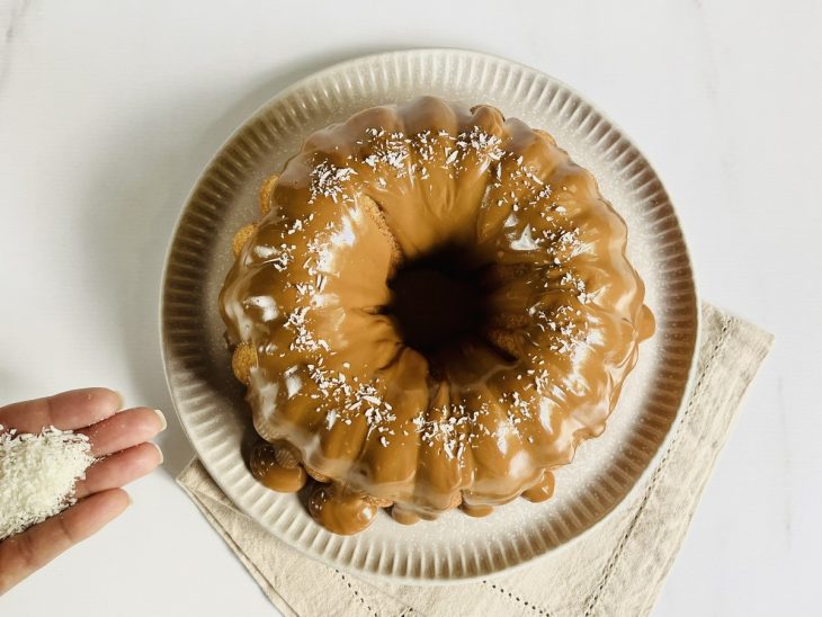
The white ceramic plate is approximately 11 inches in width.
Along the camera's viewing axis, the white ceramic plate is 23 inches out.
